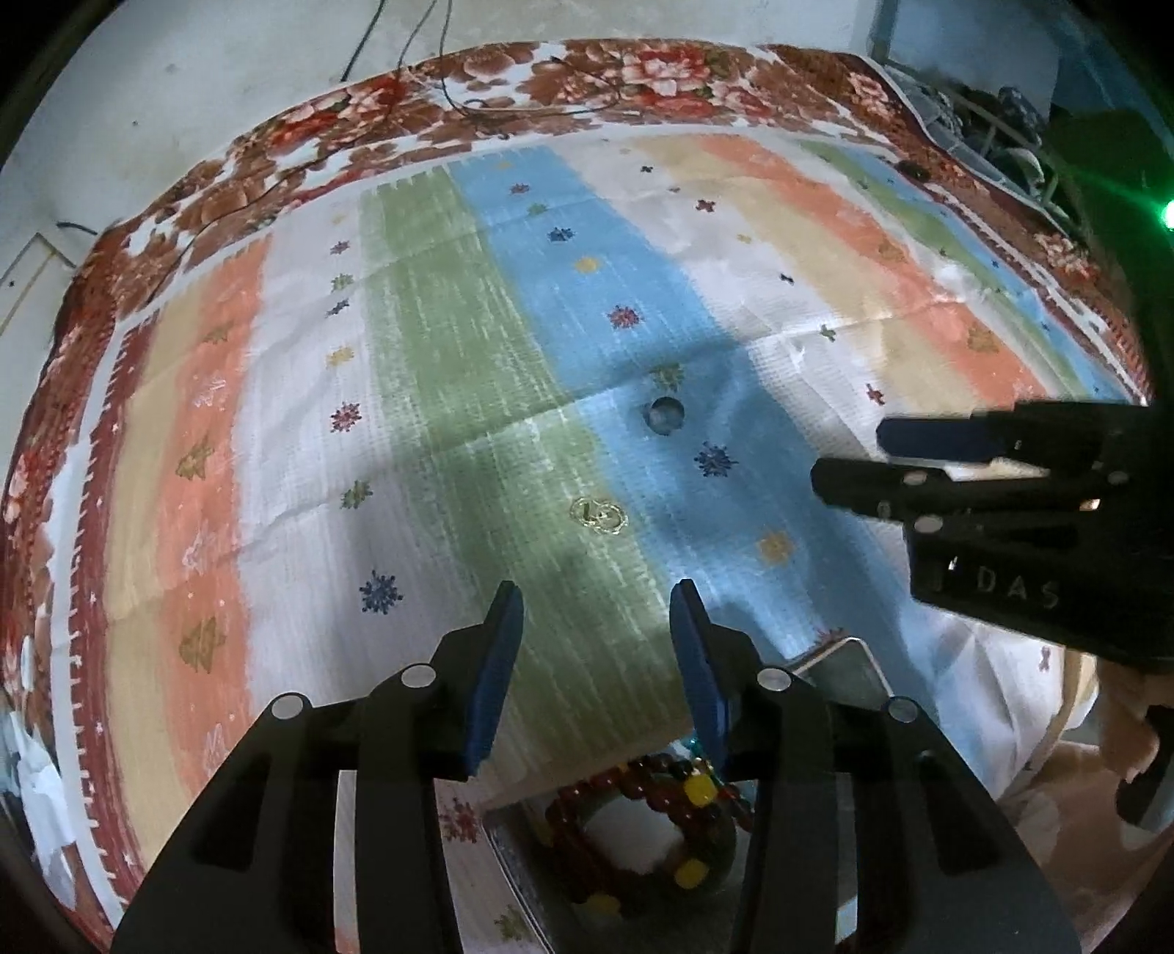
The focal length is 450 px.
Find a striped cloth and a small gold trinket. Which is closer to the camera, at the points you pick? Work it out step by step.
Striped cloth: pixel (440, 367), depth ≈ 26.6 cm
Small gold trinket: pixel (599, 514), depth ≈ 22.4 cm
Depths: 22.4 < 26.6
Answer: small gold trinket
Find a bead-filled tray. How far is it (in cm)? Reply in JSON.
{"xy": [844, 660], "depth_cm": 13.2}
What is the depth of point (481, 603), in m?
0.203
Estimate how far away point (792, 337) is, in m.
0.282
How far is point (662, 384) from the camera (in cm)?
26.0
